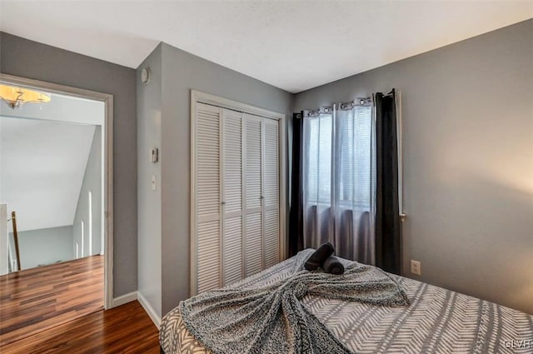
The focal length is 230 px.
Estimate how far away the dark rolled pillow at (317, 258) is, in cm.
180.1
